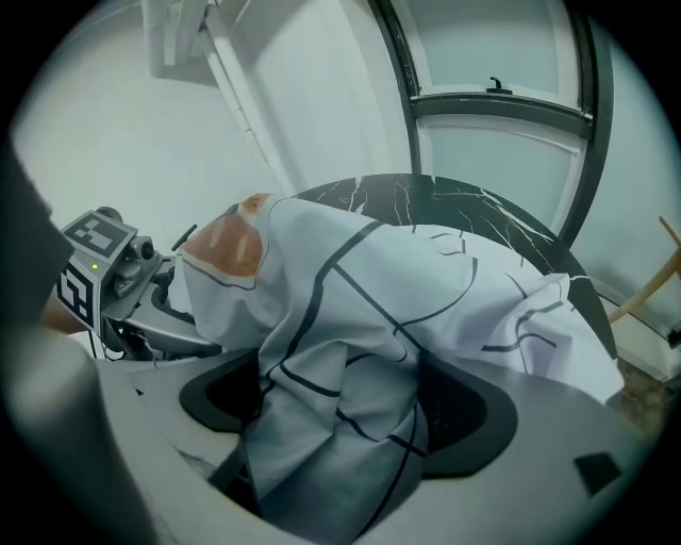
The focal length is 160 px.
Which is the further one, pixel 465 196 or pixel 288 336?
pixel 465 196

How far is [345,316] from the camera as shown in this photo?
0.219ft

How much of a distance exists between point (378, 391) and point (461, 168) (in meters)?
1.05

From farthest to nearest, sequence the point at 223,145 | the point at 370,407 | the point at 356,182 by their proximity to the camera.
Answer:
the point at 223,145 > the point at 356,182 > the point at 370,407

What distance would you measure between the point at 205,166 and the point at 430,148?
57.79 inches

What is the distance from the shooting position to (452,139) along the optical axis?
0.57m

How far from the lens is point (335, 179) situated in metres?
0.88

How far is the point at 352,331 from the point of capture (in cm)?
6.7

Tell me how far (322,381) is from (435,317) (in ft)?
0.19

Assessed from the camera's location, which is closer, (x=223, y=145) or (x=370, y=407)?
(x=370, y=407)

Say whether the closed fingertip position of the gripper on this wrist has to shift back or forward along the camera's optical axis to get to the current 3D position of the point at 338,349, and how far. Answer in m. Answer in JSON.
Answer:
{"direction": "back", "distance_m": 0.041}

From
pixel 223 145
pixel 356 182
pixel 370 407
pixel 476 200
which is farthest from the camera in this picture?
pixel 223 145

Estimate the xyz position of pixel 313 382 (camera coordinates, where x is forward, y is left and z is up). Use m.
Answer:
(0.061, 0.012, -0.048)

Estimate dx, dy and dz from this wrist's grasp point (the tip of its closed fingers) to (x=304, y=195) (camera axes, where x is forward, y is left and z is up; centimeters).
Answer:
(33.2, 9.8, 27.6)

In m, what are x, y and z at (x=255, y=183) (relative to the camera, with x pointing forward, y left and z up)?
(1.139, 0.698, 0.723)

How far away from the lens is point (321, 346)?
6.6cm

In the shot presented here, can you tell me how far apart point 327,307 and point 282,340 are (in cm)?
2.6

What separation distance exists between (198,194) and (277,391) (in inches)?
55.53

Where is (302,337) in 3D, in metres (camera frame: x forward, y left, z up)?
(0.068, 0.017, -0.030)

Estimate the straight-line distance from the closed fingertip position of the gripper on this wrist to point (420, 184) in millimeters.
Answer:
325

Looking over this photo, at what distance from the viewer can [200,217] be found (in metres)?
0.93

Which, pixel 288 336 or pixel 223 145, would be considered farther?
pixel 223 145

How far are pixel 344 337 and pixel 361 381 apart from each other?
2.3 cm

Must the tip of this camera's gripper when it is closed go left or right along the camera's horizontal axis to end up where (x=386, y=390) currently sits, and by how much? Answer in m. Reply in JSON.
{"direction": "right", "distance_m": 0.029}

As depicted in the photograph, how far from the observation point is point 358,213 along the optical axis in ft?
0.87

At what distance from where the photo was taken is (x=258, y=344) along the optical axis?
0.244 ft

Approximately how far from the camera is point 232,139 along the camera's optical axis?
0.87 m
